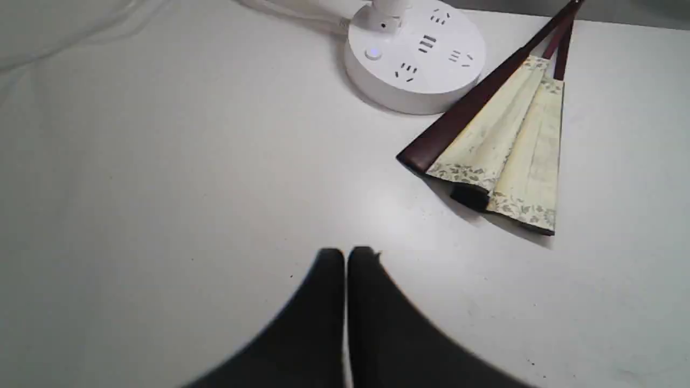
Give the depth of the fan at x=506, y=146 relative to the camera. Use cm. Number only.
44.6
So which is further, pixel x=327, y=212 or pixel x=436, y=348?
pixel x=327, y=212
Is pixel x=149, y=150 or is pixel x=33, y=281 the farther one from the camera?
pixel x=149, y=150
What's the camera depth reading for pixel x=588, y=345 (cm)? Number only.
37.7
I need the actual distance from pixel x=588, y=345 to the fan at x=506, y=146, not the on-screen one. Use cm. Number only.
17.5
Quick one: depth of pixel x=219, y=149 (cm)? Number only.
43.8
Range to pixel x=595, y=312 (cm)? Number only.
39.2
